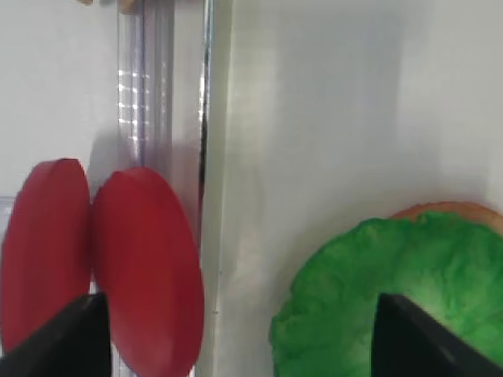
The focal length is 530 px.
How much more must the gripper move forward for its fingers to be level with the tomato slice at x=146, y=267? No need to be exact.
About 2 inches.
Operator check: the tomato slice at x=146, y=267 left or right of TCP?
Left, I think.
